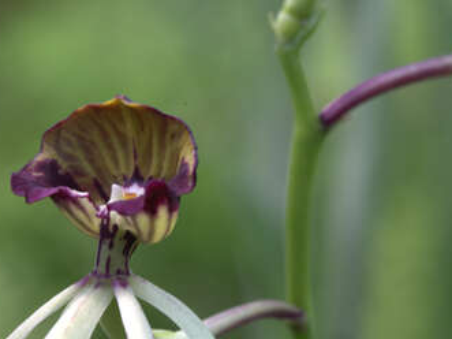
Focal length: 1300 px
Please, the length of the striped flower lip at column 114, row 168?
2.1 centimetres.
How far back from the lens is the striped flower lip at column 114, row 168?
14.7 centimetres.
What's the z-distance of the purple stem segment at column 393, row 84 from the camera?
15.1 centimetres.
